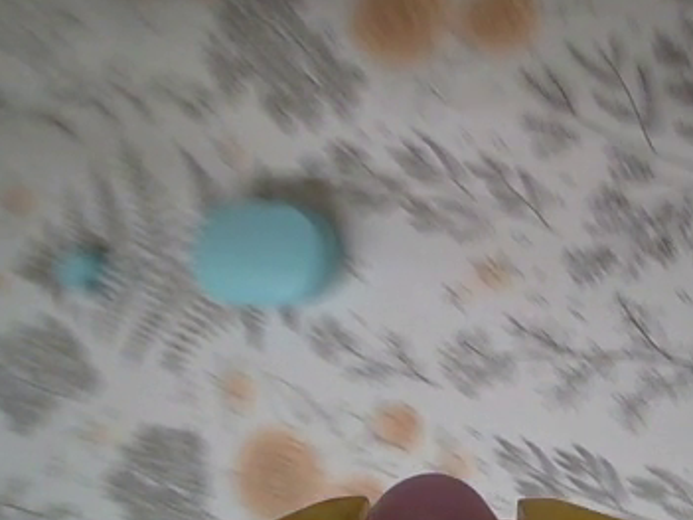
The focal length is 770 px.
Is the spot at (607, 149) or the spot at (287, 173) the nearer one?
The spot at (607, 149) is closer.
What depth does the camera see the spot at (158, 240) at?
It's about 0.356 m away.
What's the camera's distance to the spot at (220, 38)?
That's 0.347 m.
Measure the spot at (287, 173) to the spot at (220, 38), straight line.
That's roughly 0.072 m.
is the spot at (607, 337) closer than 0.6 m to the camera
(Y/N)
Y
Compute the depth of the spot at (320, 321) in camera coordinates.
0.317 m or so.
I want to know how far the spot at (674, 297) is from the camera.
0.256 m from the camera.
